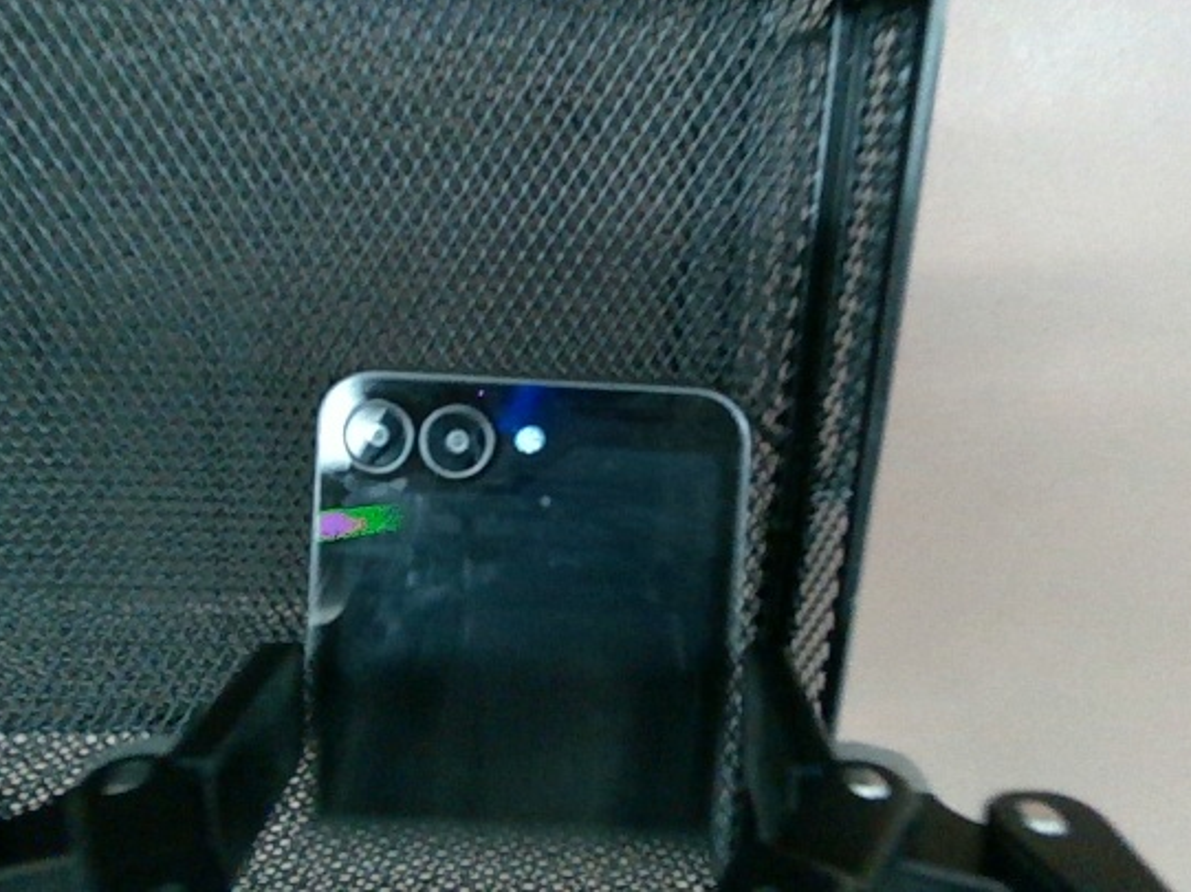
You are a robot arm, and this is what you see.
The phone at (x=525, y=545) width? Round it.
About 3 inches.
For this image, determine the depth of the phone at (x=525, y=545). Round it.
About 6 inches.
